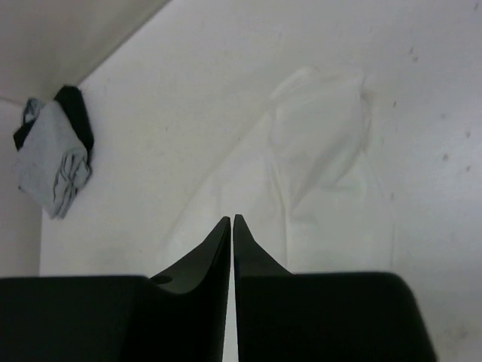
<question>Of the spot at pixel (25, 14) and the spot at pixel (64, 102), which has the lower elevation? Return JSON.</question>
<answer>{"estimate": "spot at pixel (64, 102)"}</answer>
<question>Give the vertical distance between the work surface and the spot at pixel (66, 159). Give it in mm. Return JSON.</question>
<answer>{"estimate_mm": 41}</answer>
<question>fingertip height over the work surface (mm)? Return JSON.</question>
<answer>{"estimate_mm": 128}</answer>
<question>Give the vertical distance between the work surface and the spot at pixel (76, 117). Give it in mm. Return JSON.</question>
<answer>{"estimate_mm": 22}</answer>
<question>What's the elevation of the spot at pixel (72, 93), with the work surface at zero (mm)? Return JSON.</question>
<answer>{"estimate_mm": 20}</answer>
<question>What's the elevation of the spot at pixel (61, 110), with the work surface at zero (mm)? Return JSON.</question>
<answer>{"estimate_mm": 38}</answer>
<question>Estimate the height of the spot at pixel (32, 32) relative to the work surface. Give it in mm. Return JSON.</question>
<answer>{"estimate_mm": 102}</answer>
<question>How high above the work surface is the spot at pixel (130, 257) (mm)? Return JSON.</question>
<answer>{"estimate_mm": 0}</answer>
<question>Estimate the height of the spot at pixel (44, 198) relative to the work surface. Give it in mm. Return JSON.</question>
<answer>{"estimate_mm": 34}</answer>
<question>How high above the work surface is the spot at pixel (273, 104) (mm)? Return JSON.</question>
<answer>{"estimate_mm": 0}</answer>
